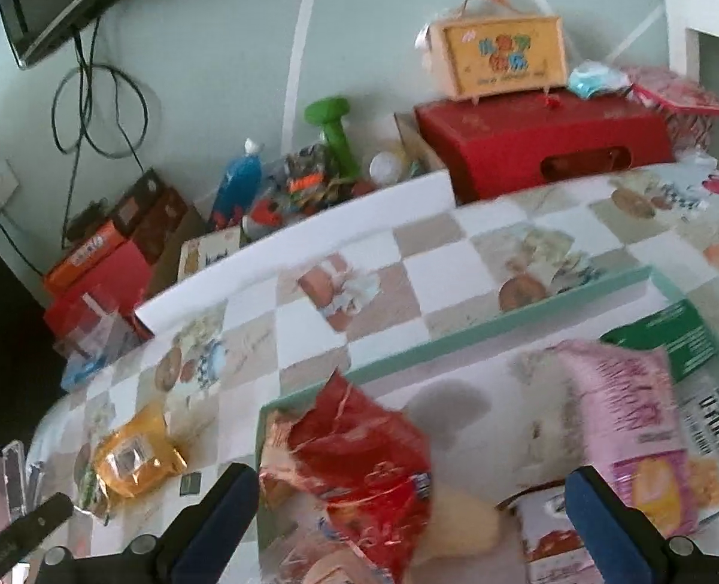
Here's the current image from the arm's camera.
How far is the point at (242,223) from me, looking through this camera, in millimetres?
About 558 millimetres.
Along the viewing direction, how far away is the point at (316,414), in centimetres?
About 12.9 centimetres.
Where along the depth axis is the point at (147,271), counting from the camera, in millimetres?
About 499 millimetres.
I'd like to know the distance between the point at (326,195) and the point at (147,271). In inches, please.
About 11.5 inches.
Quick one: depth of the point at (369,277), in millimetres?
About 317 millimetres.
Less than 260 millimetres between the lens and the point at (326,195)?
No.
